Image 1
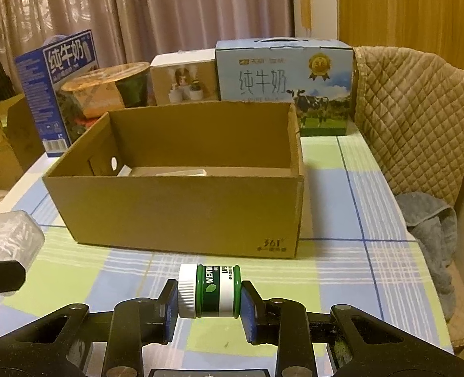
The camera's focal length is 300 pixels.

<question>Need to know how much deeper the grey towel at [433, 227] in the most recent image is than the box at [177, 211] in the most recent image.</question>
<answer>About 33.1 cm.</answer>
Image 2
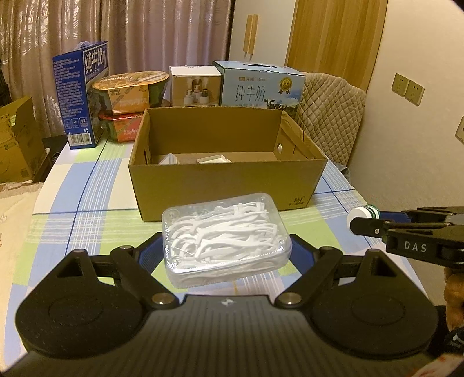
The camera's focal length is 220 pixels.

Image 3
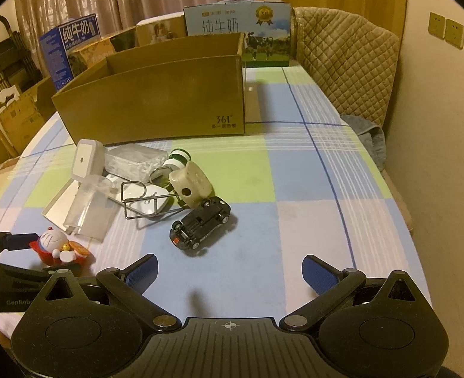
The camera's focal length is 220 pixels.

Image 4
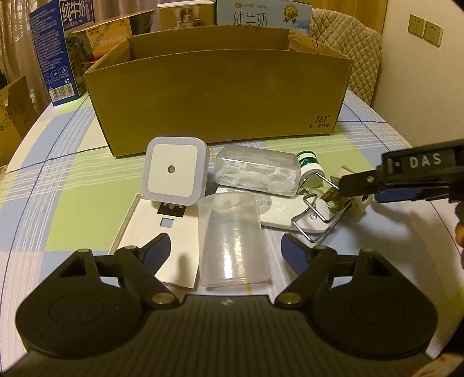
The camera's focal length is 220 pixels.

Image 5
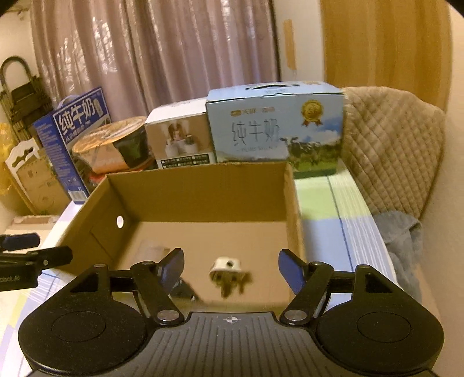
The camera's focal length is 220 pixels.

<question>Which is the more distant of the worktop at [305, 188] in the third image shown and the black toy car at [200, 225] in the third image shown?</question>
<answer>The worktop.</answer>
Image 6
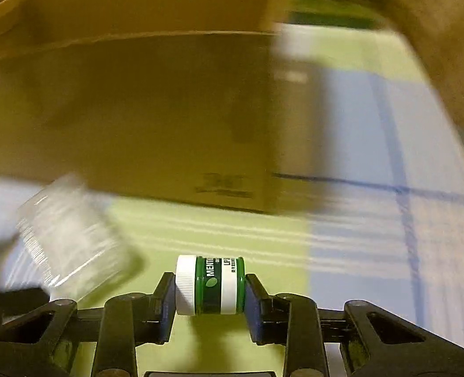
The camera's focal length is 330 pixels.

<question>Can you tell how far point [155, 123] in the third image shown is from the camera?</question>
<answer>About 32.7 cm.</answer>
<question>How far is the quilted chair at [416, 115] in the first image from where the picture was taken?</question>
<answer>About 65.6 cm.</answer>
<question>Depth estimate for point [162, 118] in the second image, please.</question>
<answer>About 46.0 cm.</answer>
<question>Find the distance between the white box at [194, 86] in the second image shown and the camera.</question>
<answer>About 52.9 cm.</answer>
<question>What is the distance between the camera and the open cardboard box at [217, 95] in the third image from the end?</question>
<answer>About 23.5 cm.</answer>
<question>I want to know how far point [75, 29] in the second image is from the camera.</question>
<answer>About 89.6 cm.</answer>
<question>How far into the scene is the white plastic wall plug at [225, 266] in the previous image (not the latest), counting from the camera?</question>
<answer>About 28.9 cm.</answer>
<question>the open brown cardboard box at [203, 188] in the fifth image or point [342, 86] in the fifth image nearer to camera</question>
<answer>The open brown cardboard box at [203, 188] in the fifth image.</answer>
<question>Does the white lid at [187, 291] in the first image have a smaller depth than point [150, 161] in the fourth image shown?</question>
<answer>Yes.</answer>
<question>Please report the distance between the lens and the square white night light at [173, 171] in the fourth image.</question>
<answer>About 20.2 cm.</answer>
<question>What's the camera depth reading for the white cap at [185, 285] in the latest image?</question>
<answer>About 12.9 cm.</answer>
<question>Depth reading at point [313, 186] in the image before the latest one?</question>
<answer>About 45.9 cm.</answer>
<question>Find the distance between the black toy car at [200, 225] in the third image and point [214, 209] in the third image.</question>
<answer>About 2.2 cm.</answer>
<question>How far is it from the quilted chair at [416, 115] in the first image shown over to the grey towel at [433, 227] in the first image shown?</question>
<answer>About 30.0 cm.</answer>
